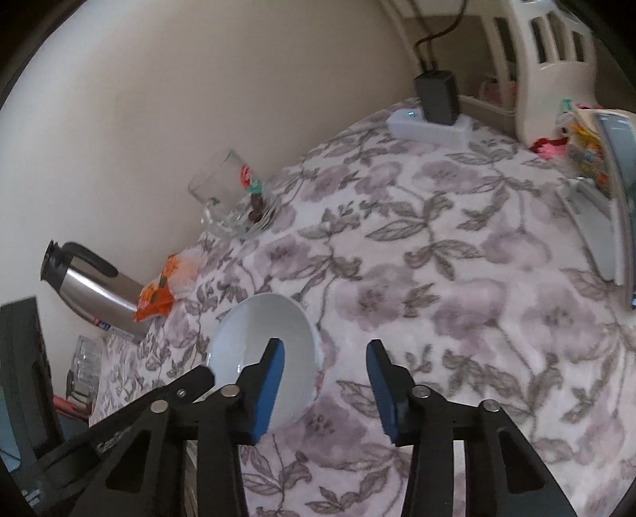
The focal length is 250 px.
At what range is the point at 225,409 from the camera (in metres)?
0.067

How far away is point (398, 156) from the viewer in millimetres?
275

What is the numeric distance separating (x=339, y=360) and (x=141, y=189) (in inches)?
18.15

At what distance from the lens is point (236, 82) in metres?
0.286

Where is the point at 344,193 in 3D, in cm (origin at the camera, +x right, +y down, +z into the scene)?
(2.8, -10.8, 28.8)

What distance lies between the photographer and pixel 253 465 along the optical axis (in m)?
0.177

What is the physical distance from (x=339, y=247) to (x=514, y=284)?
0.561 ft

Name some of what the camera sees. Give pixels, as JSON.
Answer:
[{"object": "white bowl", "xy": [262, 334]}]

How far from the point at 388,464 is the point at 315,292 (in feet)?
0.548

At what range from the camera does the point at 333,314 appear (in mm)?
217

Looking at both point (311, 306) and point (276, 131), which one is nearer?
point (311, 306)

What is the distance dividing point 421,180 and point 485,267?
0.127m

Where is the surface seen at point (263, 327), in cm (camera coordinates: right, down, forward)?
(-5.1, 4.1, 20.6)

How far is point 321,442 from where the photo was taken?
16.6 centimetres

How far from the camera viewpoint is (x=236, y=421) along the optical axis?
2.63 inches

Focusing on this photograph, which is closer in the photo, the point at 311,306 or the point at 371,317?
the point at 371,317

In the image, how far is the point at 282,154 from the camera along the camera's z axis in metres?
0.406

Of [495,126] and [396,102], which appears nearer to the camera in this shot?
[495,126]
